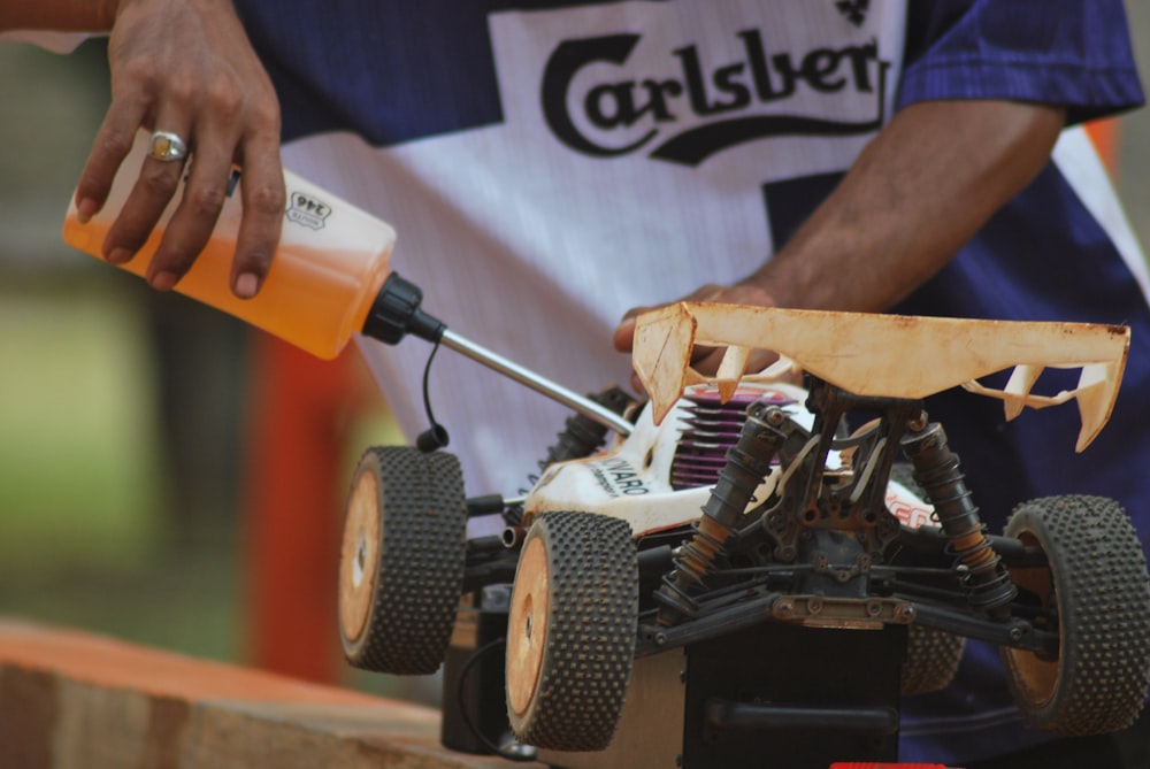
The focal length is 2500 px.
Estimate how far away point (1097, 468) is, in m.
1.417
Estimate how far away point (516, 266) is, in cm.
154.6
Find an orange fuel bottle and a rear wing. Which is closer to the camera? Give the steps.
Orange fuel bottle: pixel (312, 278), depth ≈ 129.1 cm
Rear wing: pixel (884, 354), depth ≈ 103.7 cm
Depths: 103.7 < 129.1
Closer: rear wing
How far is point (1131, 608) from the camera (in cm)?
109.0
